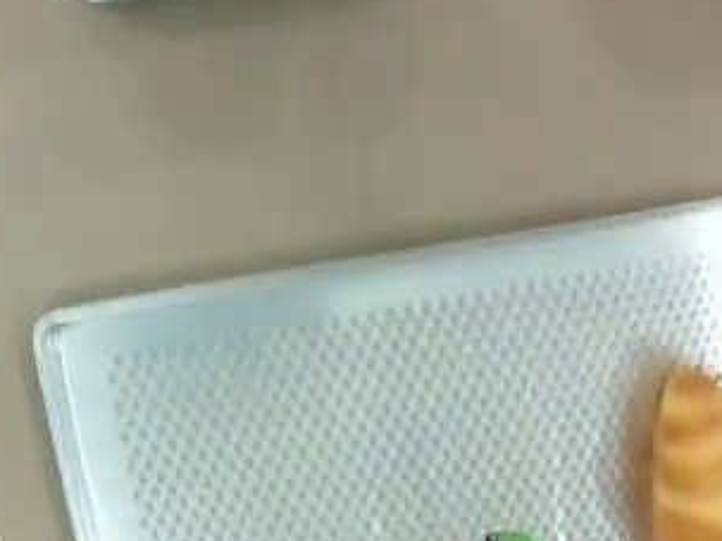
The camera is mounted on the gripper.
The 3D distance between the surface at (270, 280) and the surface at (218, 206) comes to 4 cm.
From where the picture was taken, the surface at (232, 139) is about 36 cm away.
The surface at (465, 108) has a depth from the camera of 38 cm.
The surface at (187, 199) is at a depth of 36 cm.
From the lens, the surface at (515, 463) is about 40 cm away.
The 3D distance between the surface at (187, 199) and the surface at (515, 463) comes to 19 cm.
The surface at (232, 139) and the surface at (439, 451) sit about 17 cm from each other.
